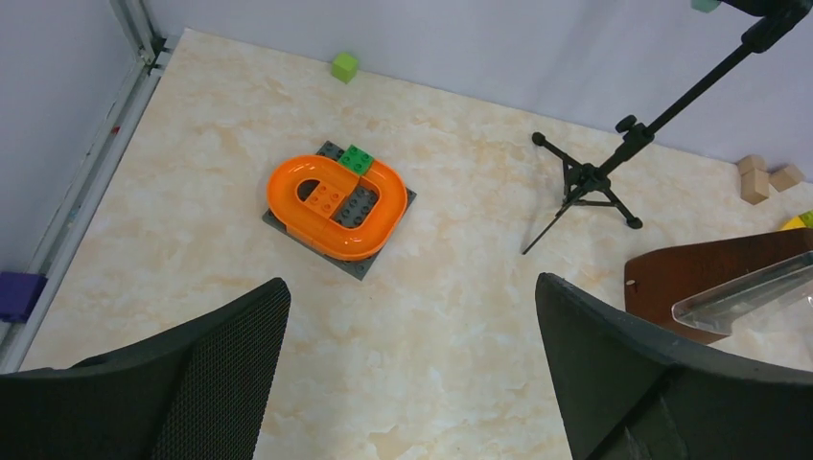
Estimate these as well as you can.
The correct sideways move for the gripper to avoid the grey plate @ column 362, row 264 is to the right.
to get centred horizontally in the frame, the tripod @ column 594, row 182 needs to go left.
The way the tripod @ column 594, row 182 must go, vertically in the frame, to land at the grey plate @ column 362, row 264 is down.
